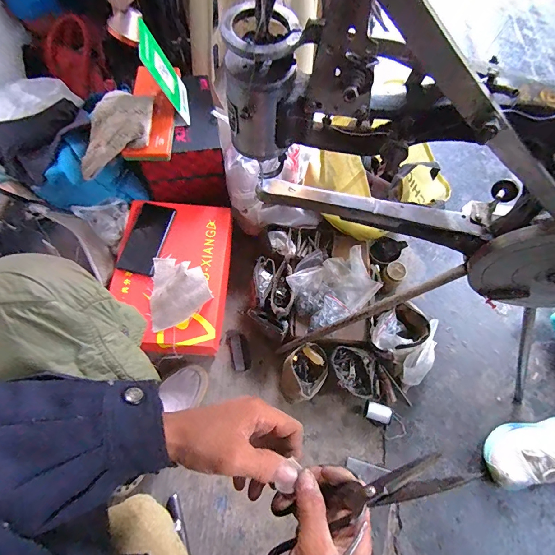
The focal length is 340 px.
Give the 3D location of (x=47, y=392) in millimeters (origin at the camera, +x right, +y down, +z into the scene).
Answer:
(-188, 94, 278)

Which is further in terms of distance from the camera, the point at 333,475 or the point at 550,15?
the point at 550,15

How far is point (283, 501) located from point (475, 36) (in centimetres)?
141.3

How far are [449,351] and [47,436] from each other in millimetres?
751

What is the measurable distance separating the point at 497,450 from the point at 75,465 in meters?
0.725

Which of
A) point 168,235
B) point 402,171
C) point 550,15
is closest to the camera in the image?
point 402,171

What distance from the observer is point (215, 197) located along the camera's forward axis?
0.781 m

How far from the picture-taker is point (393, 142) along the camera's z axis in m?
0.285

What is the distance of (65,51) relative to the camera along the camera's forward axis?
781 millimetres

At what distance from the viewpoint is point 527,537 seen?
0.632 m

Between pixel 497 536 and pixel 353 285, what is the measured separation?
531 mm

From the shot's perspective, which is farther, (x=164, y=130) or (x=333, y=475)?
(x=164, y=130)

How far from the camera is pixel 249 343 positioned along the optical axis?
719 millimetres

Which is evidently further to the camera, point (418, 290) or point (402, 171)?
point (402, 171)

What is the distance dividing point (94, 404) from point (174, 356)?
434 mm

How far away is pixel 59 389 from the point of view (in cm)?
28.2

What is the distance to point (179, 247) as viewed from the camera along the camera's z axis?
679 mm

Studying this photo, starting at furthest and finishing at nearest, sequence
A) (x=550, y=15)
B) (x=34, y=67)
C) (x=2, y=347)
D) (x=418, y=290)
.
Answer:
(x=550, y=15) > (x=34, y=67) > (x=418, y=290) > (x=2, y=347)

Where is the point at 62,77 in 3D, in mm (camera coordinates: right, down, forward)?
(-502, -468, 798)

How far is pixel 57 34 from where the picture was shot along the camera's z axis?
75.6cm

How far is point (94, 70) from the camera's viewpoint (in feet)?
2.542

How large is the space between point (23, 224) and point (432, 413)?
892mm

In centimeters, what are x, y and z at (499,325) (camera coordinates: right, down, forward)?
(52.3, 11.2, 80.0)
